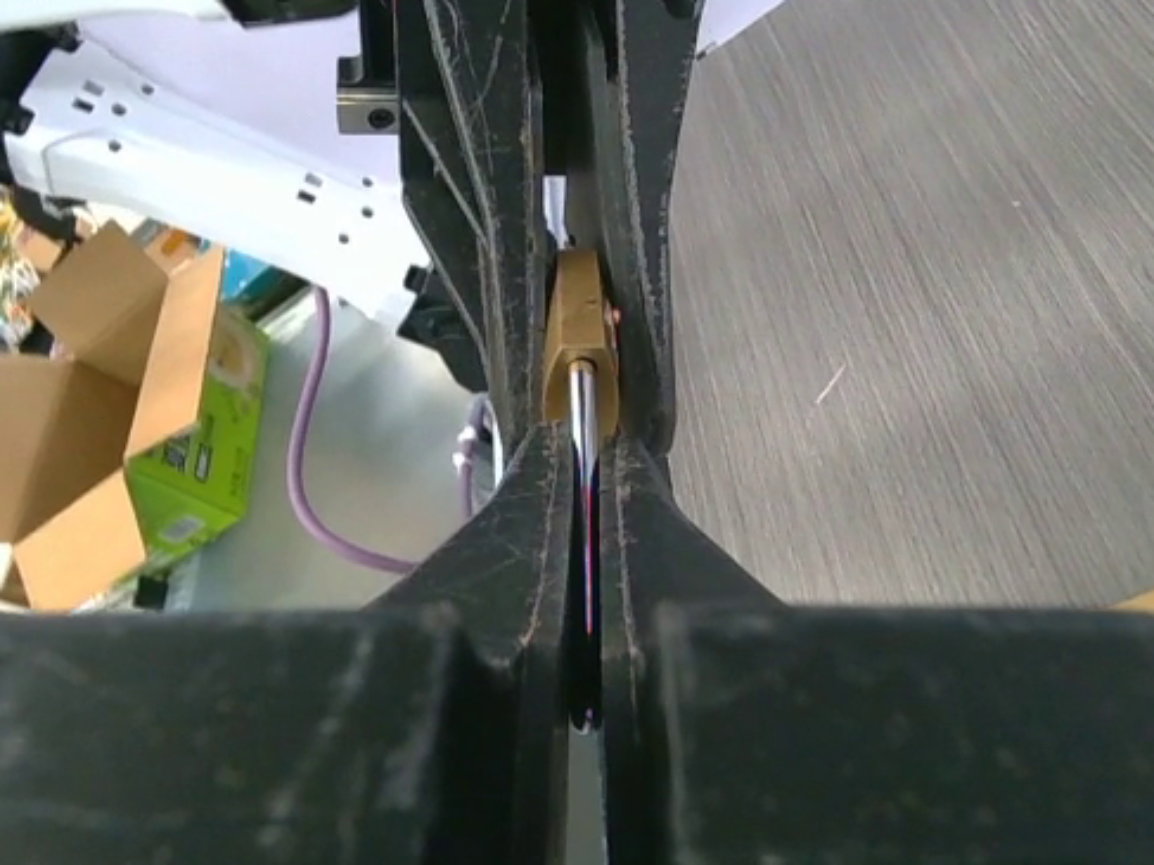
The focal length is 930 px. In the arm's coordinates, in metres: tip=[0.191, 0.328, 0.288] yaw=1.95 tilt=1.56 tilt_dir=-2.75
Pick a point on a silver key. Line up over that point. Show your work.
Silver key: at (581, 415)
Where the gripper would land: (1053, 797)
Error right in the picture ≈ 0.005 m (measured in the arm's xy plane; from this camera angle, the point appears left of the landing spot)
Error up in the picture ≈ 0.000 m
Picture right, in the arm's axes = (cos(yaw), sin(yaw)) = (cos(1.95), sin(1.95)) = (-0.370, 0.929)
Picture up, in the arm's axes = (-sin(yaw), cos(yaw)) = (-0.929, -0.370)
Move = error right * picture right + error up * picture up = 0.005 * (-0.370, 0.929) + 0.000 * (-0.929, -0.370) = (-0.002, 0.005) m
Goal = tip + move = (0.191, 0.328) + (-0.002, 0.005) = (0.189, 0.333) m
Distance to move = sqrt((-0.002)^2 + 0.005^2) = 0.005 m
Lined up to begin with (within 0.02 m)? 0.005 < 0.02, so yes
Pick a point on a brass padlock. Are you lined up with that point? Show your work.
Brass padlock: at (577, 325)
Where the gripper would land: (1053, 797)
Error right in the picture ≈ 0.006 m (measured in the arm's xy plane; from this camera angle, the point appears left of the landing spot)
Error up in the picture ≈ 0.017 m
Picture right, in the arm's axes = (cos(yaw), sin(yaw)) = (cos(1.95), sin(1.95)) = (-0.370, 0.929)
Picture up, in the arm's axes = (-sin(yaw), cos(yaw)) = (-0.929, -0.370)
Move = error right * picture right + error up * picture up = 0.006 * (-0.370, 0.929) + 0.017 * (-0.929, -0.370) = (-0.018, -0.001) m
Goal = tip + move = (0.191, 0.328) + (-0.018, -0.001) = (0.173, 0.327) m
Distance to move = sqrt((-0.018)^2 + (-0.001)^2) = 0.018 m
Lined up (within 0.02 m)? 0.018 < 0.02, so yes
